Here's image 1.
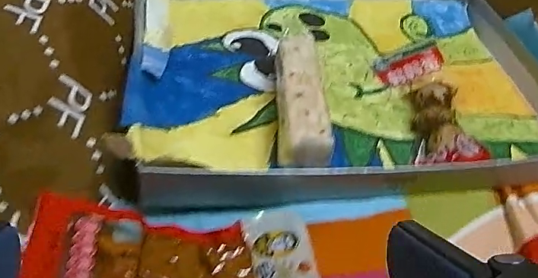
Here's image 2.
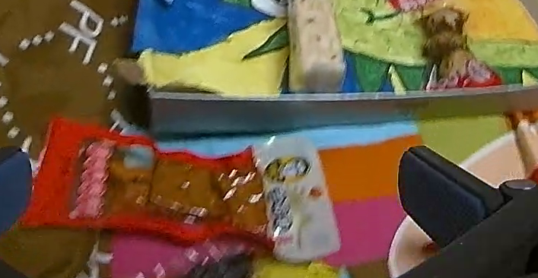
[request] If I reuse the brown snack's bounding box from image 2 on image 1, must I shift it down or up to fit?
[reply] down
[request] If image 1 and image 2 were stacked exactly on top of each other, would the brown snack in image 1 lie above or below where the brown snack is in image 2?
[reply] below
